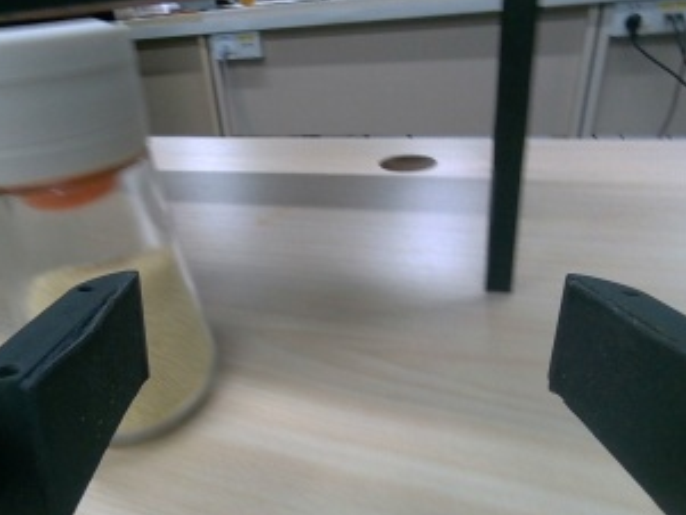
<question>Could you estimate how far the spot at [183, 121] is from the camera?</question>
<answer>1.519 m</answer>
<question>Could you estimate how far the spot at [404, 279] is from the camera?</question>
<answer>0.244 m</answer>
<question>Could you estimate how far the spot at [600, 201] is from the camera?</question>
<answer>0.325 m</answer>
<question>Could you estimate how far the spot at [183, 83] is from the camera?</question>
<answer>1.463 m</answer>
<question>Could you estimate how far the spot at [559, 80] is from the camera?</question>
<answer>1.287 m</answer>
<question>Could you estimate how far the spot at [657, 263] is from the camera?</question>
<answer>0.255 m</answer>
